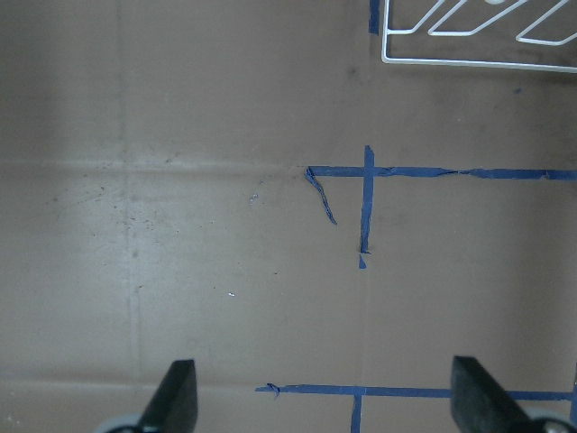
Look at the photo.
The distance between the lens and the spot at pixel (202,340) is 46.3 cm.
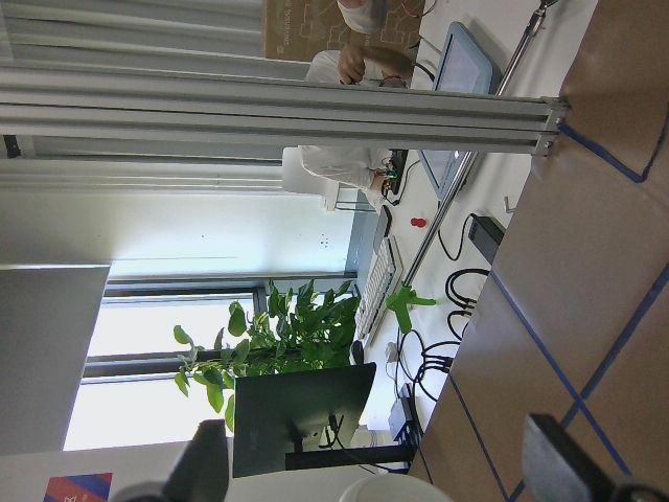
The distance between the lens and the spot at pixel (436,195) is 108.8 cm.
